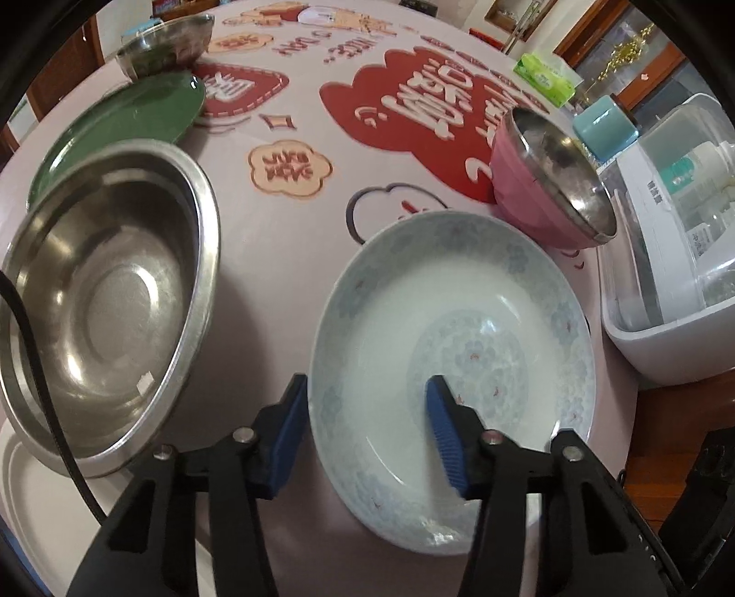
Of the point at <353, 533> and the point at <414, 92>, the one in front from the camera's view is the point at <353, 533>.
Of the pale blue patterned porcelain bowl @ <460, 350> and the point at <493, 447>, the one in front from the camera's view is the point at <493, 447>.
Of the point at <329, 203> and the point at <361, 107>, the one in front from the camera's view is the point at <329, 203>.
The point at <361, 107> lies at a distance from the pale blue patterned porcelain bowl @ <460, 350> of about 20.4 cm.
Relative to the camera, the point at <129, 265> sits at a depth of 11.6 cm.
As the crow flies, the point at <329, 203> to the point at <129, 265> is 12.4 cm.
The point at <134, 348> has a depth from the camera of 10.7 cm.
